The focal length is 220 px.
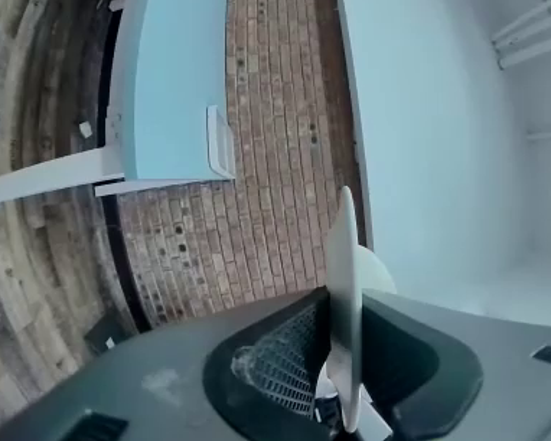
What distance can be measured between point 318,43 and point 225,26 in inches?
21.61

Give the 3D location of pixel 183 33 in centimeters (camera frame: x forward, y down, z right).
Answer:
(45.0, -46.6, -27.0)

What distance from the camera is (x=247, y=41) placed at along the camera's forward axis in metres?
0.998

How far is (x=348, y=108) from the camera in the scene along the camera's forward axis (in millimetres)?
1091

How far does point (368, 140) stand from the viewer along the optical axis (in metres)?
0.991

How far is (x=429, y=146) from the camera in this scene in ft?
3.286

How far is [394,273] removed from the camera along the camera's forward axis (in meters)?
1.147

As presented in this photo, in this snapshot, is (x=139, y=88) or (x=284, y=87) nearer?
(x=139, y=88)

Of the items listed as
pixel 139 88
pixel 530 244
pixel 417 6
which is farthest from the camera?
pixel 530 244

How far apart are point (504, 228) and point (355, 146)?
1.425 m

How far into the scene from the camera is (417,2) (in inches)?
31.48

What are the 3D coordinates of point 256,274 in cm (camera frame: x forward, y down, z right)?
(124.6, 30.0, -11.2)

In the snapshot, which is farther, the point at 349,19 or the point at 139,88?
the point at 349,19

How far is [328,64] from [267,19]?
1.501ft

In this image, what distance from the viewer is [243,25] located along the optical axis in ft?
3.201

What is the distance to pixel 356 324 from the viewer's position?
0.090 metres

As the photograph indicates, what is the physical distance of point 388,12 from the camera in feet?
2.720

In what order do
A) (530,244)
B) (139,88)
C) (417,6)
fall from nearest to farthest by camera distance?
(139,88) → (417,6) → (530,244)

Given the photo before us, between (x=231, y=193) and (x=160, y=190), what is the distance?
1.238 ft

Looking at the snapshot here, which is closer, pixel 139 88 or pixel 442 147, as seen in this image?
pixel 139 88

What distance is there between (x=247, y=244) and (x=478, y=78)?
1934 millimetres

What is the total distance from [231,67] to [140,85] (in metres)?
0.934

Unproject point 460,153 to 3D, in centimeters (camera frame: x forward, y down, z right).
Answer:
(101.7, -39.9, 115.6)
